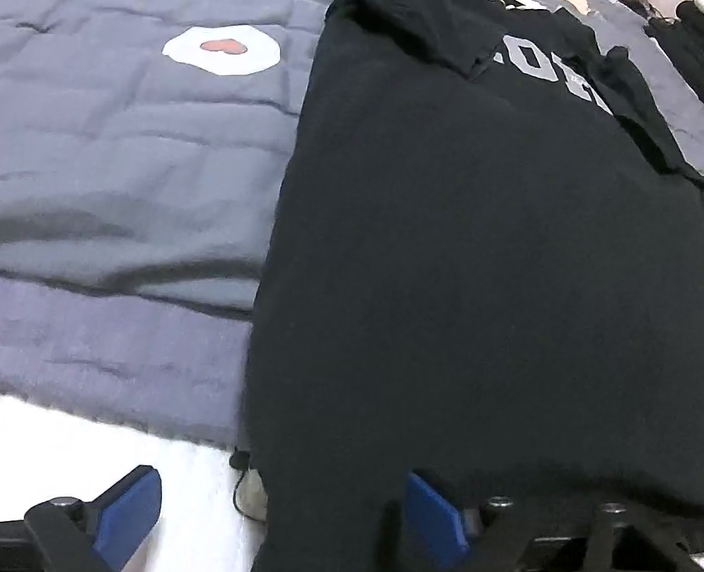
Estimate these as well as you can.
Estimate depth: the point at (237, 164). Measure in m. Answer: 0.228 m
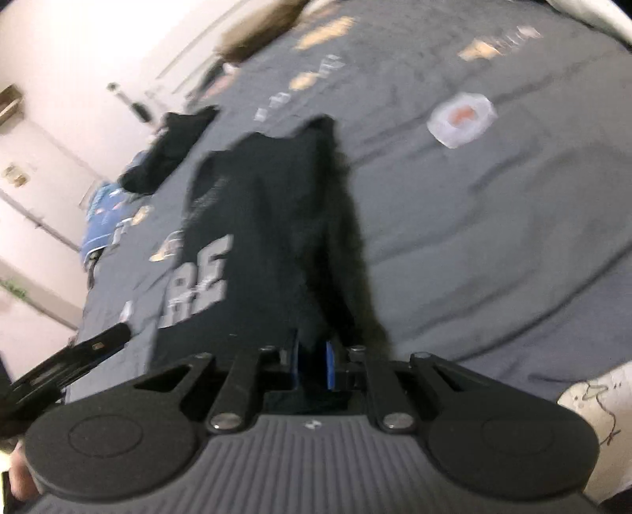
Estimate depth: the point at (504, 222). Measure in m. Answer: 0.157 m
